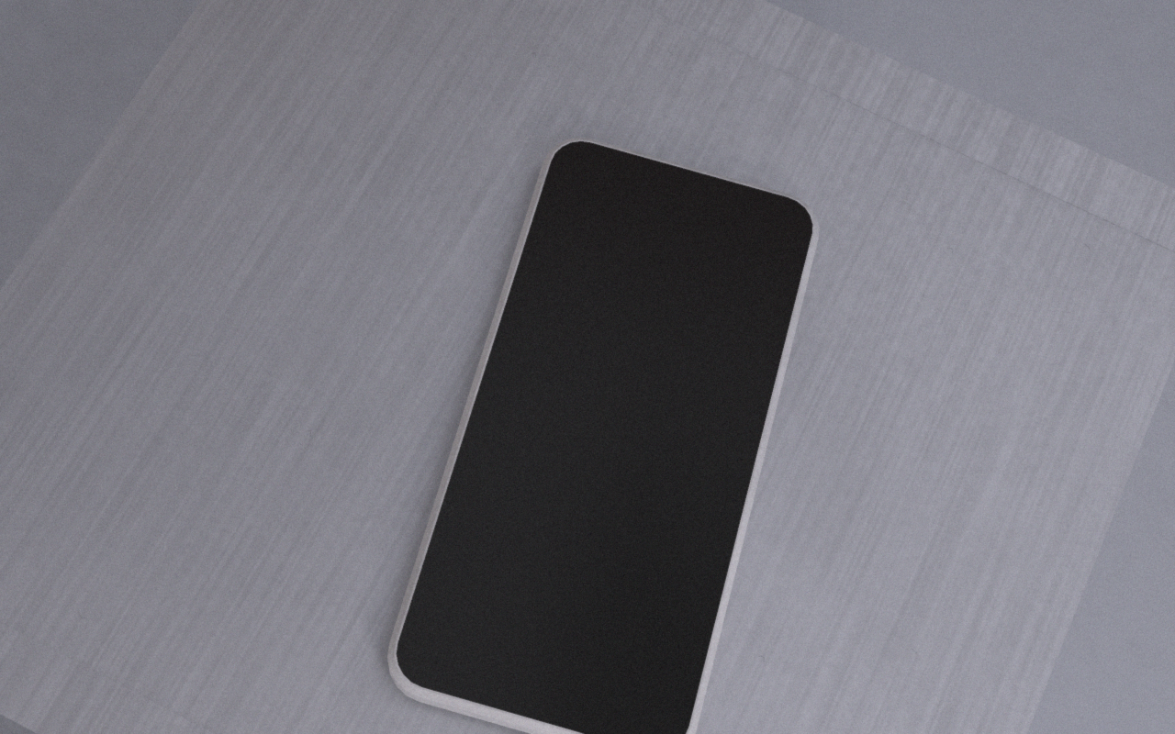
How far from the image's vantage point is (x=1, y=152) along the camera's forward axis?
0.833 metres

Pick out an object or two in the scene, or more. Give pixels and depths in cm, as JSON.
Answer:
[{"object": "phone", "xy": [608, 450], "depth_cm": 44.9}]

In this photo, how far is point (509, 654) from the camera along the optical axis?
16.85 inches

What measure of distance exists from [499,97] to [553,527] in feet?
0.399

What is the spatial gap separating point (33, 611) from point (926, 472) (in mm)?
216

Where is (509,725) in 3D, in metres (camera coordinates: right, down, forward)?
(-0.018, 0.082, 0.426)

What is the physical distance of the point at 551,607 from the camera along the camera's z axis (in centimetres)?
43.3

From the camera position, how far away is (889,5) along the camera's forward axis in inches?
35.43

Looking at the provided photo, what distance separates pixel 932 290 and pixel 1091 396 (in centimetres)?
4.8

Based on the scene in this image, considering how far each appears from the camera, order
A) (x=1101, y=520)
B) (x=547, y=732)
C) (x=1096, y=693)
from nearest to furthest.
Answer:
(x=547, y=732) → (x=1101, y=520) → (x=1096, y=693)

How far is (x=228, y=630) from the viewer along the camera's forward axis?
433mm

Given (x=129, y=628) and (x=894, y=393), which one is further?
(x=894, y=393)

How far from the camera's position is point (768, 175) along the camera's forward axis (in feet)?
1.608

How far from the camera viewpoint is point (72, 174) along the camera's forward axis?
0.831 m

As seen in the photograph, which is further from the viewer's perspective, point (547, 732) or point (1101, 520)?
point (1101, 520)

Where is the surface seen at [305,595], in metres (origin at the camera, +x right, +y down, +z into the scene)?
(-0.066, 0.054, 0.438)

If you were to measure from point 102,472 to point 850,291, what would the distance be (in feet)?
0.628

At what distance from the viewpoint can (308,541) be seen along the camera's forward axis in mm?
443
